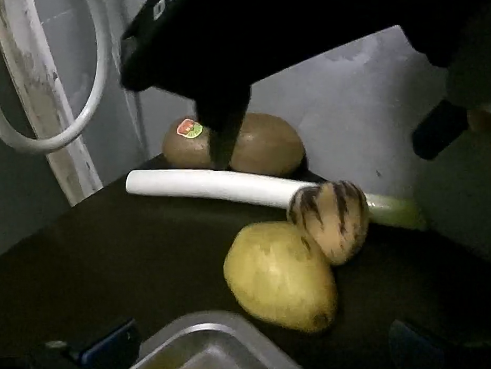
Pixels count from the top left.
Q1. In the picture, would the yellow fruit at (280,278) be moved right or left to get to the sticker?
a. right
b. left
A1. b

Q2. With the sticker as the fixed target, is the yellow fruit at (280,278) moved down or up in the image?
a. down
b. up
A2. b

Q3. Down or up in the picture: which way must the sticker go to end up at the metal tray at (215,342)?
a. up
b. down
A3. b

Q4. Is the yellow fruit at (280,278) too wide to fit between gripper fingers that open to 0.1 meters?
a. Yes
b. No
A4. b

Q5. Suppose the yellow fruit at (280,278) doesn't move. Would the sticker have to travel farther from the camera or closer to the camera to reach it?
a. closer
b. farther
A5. a

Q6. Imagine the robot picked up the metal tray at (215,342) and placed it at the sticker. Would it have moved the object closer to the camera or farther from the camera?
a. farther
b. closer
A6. a

